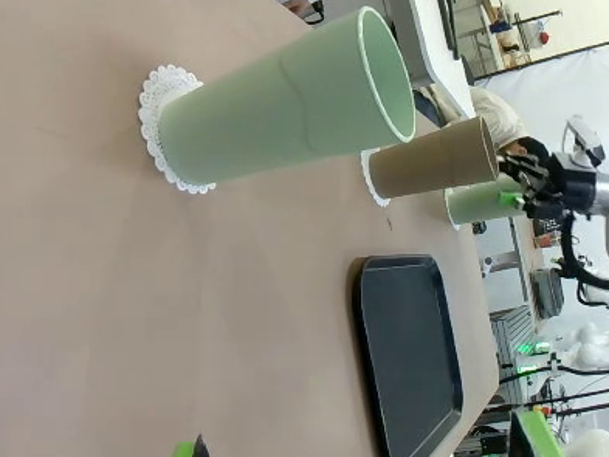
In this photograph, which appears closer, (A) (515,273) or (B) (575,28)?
(A) (515,273)

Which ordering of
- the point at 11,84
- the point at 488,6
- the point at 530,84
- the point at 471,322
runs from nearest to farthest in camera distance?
the point at 11,84, the point at 471,322, the point at 530,84, the point at 488,6

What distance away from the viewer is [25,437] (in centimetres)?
23.7

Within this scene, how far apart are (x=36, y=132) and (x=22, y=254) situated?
0.226 feet

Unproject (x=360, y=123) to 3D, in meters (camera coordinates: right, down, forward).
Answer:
(0.031, -0.060, 0.312)

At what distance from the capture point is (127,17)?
0.368 metres

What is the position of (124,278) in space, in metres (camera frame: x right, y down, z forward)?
(-0.108, 0.029, 0.324)

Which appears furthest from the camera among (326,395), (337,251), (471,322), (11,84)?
(471,322)

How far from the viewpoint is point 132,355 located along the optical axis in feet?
1.031

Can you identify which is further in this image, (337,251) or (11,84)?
(337,251)

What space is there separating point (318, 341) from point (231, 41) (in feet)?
0.938

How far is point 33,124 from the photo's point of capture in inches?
11.13

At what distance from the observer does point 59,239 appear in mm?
287

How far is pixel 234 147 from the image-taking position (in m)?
0.354

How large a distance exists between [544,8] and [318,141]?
16.358 feet

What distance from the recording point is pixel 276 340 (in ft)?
1.487

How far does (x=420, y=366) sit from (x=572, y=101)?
3.214 m

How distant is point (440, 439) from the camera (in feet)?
2.372

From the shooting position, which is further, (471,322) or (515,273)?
(515,273)

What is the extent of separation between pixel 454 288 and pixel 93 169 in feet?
2.641

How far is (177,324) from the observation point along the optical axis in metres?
0.355

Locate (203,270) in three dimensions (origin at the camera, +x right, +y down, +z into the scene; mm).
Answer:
(-71, 29, 392)

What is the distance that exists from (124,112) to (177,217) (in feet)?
0.262
